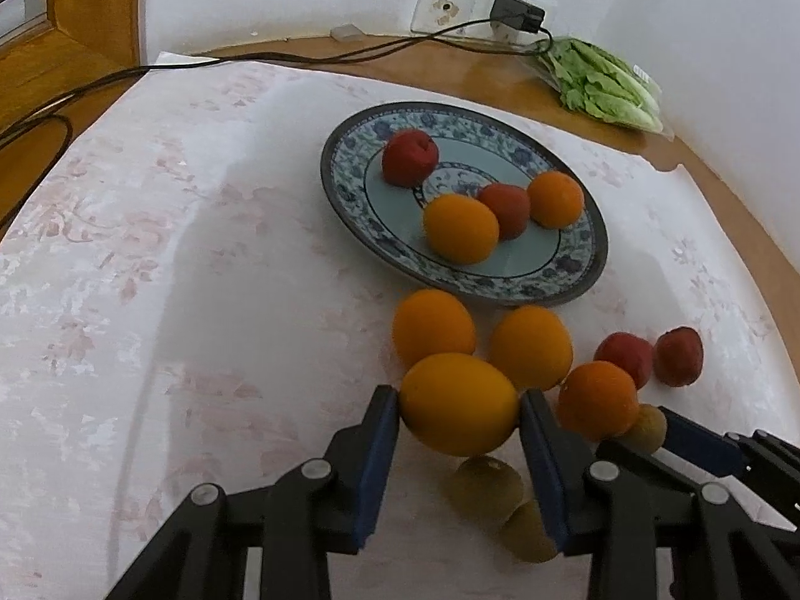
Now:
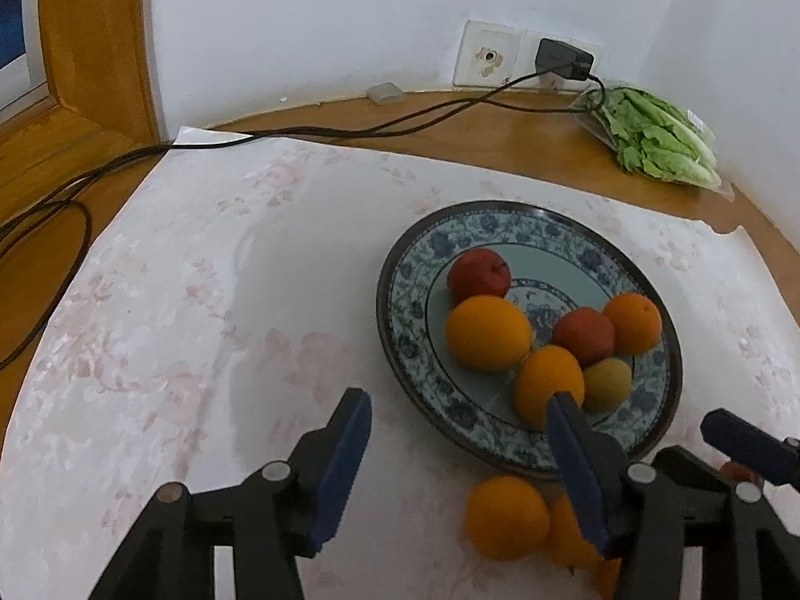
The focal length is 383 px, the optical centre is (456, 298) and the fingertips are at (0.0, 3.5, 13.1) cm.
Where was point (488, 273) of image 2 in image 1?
[414, 147]
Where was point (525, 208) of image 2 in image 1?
[462, 111]
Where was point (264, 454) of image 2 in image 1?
[208, 274]
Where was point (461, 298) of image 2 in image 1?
[392, 164]
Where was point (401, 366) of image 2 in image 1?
[338, 202]
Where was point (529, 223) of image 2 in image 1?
[465, 123]
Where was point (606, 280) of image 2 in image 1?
[535, 173]
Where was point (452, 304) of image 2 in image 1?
[384, 168]
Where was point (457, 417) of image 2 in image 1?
[386, 247]
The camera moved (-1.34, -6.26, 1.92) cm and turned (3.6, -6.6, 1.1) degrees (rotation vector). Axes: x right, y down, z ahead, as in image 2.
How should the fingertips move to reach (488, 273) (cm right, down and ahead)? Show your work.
In image 1: (414, 147)
Lens distortion: too large to triangulate
Depth: about 18.3 cm
Right of the camera = (x - centre x) * depth / focal length = (488 - 456) * 18.3 / 383 = 1.5 cm
Down from the camera = (y - centre y) * depth / focal length = (273 - 298) * 18.3 / 383 = -1.2 cm
From the fingertips = (right, down, depth) - fingertips = (1.5, -1.2, 18.3) - (0.0, 3.5, 13.1) = (1.5, -4.7, 5.2) cm
Between the fingers? no
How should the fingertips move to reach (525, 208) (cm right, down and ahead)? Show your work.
In image 1: (462, 111)
Lens distortion: too large to triangulate
Depth: about 24.7 cm
Right of the camera: about 4.6 cm
Down from the camera: about -6.0 cm
From the fingertips = (right, down, depth) - fingertips = (4.6, -6.0, 24.7) - (0.0, 3.5, 13.1) = (4.6, -9.5, 11.6) cm
Between the fingers? no
